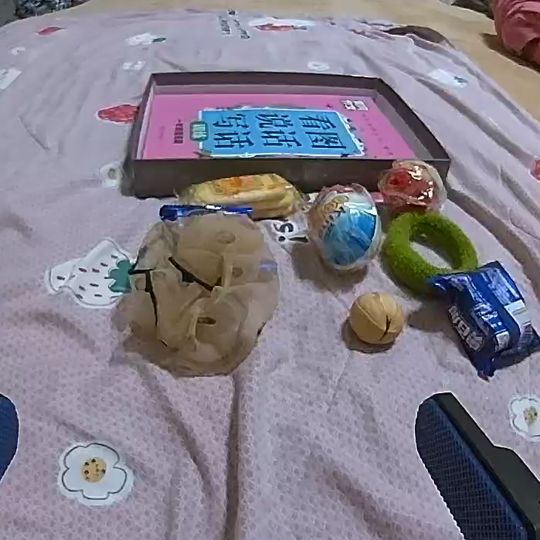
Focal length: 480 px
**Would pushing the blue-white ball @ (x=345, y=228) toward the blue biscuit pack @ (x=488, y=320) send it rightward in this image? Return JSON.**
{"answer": "yes"}

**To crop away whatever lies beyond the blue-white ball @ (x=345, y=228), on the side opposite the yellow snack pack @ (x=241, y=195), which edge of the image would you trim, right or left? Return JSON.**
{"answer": "right"}

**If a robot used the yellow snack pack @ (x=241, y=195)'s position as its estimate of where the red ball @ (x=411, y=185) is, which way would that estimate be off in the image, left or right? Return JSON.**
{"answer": "left"}

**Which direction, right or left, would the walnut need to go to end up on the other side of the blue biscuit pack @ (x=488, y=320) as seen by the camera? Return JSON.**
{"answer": "right"}

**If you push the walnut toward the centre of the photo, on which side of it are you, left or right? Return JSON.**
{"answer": "right"}

